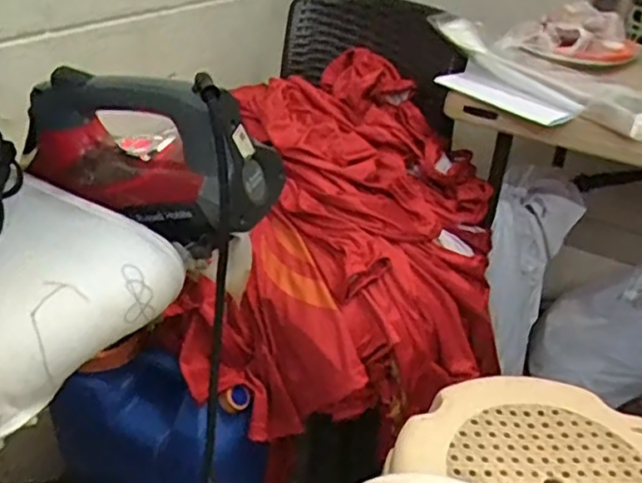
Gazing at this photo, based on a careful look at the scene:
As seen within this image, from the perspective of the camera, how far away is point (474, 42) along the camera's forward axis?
3.291 feet

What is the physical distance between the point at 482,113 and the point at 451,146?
0.495ft

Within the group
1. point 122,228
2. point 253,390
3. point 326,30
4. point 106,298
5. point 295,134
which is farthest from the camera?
point 326,30

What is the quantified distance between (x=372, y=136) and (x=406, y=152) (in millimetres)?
61

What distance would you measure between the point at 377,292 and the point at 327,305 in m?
0.070

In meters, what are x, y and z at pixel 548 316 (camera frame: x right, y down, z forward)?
(0.505, 0.167, 1.408)

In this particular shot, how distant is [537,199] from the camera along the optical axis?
47.10 inches

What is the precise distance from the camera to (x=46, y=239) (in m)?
0.507

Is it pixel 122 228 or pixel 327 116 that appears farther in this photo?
pixel 327 116

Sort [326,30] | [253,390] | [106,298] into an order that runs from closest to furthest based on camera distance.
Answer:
[106,298], [253,390], [326,30]

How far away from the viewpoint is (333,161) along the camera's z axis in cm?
98.4

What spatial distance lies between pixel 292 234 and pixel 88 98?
0.378m

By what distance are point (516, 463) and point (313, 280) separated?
0.346 meters

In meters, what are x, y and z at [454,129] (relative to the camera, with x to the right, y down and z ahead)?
(0.219, -0.183, 1.040)

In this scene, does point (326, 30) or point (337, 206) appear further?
point (326, 30)

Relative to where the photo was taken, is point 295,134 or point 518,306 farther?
point 518,306

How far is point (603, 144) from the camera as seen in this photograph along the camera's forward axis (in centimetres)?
87.8

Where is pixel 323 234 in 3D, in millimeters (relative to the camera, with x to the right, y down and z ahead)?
(3, -10, 892)

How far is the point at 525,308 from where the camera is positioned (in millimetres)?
1242

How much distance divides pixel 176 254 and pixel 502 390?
0.412 m

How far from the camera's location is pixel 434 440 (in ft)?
2.260

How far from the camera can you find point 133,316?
49.2 centimetres

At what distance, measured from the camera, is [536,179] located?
1221mm
